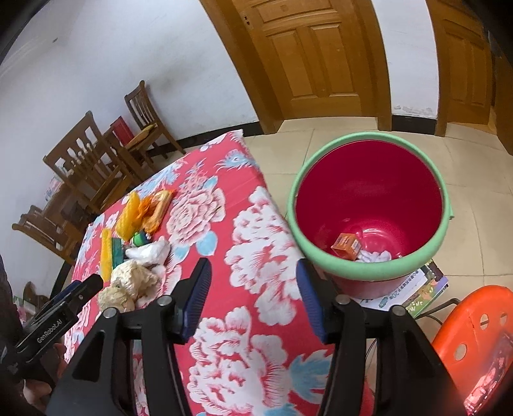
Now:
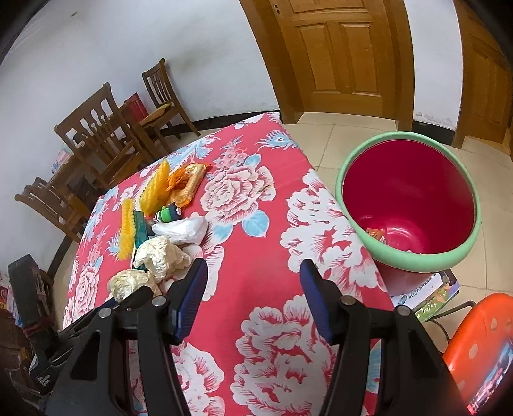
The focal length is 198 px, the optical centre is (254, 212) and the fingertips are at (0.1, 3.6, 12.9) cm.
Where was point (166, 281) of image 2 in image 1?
[140, 298]
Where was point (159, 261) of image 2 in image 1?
[126, 282]
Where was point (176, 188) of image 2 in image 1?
[146, 215]
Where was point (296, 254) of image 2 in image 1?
[237, 270]
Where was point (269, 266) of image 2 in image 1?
[215, 281]
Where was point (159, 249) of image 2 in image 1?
[125, 272]
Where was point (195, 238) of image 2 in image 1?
[158, 259]
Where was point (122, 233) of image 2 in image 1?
[101, 259]
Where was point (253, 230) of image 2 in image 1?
[204, 250]
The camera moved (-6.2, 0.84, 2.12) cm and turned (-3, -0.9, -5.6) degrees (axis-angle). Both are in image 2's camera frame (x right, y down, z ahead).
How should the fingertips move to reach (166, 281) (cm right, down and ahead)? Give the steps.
In image 1: (140, 298)
Lens distortion: too large to triangulate
Depth ≈ 21.5 cm
Right of the camera ≈ -10.8 cm
Down from the camera ≈ 8.5 cm
From the fingertips = (right, down, depth) − fingertips = (-10.8, 8.5, 21.5) − (0.1, 3.6, 12.9) = (-10.9, 4.9, 8.6) cm
Between the fingers? no
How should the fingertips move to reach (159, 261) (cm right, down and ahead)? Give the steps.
In image 1: (126, 282)
Lens distortion: too large to triangulate
Depth ≈ 17.2 cm
Right of the camera ≈ -9.3 cm
Down from the camera ≈ 4.8 cm
From the fingertips = (right, down, depth) − fingertips = (-9.3, 4.8, 17.2) − (0.1, 3.6, 12.9) = (-9.4, 1.2, 4.3) cm
Between the fingers? no
